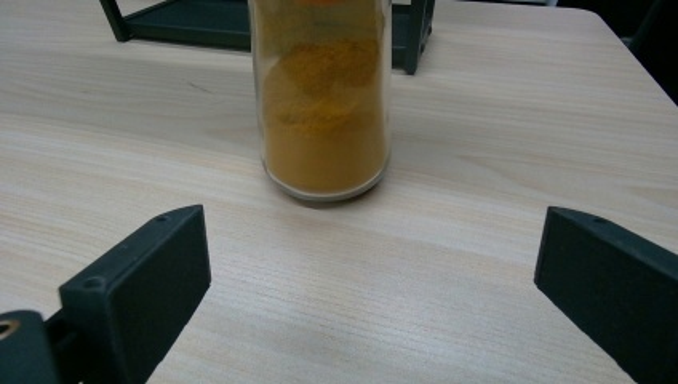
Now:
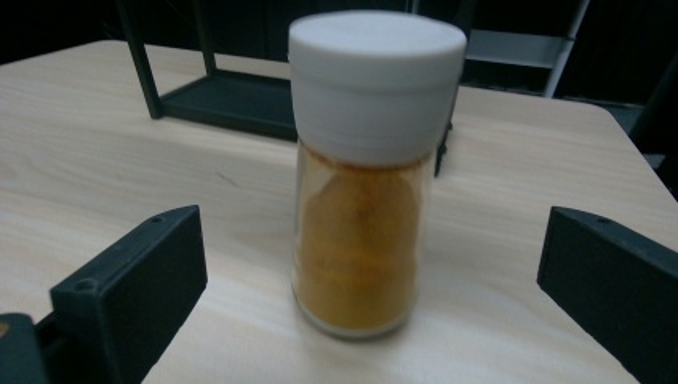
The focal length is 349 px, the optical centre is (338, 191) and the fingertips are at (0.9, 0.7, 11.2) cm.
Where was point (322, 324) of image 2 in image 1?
[293, 190]
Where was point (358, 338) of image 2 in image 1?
[330, 201]
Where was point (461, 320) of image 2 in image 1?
[434, 186]
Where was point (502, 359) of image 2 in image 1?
[475, 214]
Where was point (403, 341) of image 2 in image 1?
[376, 205]
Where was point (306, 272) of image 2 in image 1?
[269, 130]
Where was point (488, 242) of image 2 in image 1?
[465, 124]
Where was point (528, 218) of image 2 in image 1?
[506, 104]
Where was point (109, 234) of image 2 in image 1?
[78, 138]
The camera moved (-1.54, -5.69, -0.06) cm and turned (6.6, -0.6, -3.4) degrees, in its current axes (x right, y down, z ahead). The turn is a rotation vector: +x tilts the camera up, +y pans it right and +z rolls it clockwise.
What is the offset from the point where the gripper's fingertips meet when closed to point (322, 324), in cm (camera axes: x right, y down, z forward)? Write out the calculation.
Same point in image 1: (293, 190)
Lens distortion: small
Without the rotation = (293, 190) rotated by (-6.6, 0.6, 3.4) degrees = (295, 228)
Disparity in y = 228 - 324 = -96 px
Pixels from centre = 228 - 191 = 37 px
Depth = (focal length * move down - pixels from centre * move ahead) / disparity = (349 * (-5.69) - 37 * (-0.06)) / (-96) = (-1985.81 - (-2.22)) / (-96) = -1983.59 / (-96) = 20.7 cm
Right of the camera = (x - centre x) * depth / focal length = (322 - 338) * 20.7 / 349 = -0.9 cm
Down from the camera = (y - centre y) * depth / focal length = (324 - 191) * 20.7 / 349 = 7.9 cm
From the fingertips = (right, down, depth) - fingertips = (-0.9, 7.9, 20.7) - (0.9, 0.7, 11.2) = (-1.8, 7.2, 9.5) cm
Is that point where the fingertips would close? no
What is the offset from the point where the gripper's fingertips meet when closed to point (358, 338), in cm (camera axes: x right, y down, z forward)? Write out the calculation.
Same point in image 1: (330, 201)
Lens distortion: small
Without the rotation = (330, 201) rotated by (-6.6, 0.6, 3.4) degrees = (332, 241)
Disparity in y = 241 - 338 = -97 px
Pixels from centre = 241 - 191 = 50 px
Depth = (focal length * move down - pixels from centre * move ahead) / disparity = (349 * (-5.69) - 50 * (-0.06)) / (-97) = (-1985.81 - (-3)) / (-97) = -1982.81 / (-97) = 20.4 cm
Right of the camera = (x - centre x) * depth / focal length = (358 - 338) * 20.4 / 349 = 1.2 cm
Down from the camera = (y - centre y) * depth / focal length = (338 - 191) * 20.4 / 349 = 8.6 cm
From the fingertips = (right, down, depth) - fingertips = (1.2, 8.6, 20.4) - (0.9, 0.7, 11.2) = (0.3, 7.9, 9.2) cm
Is that point where the fingertips would close? no
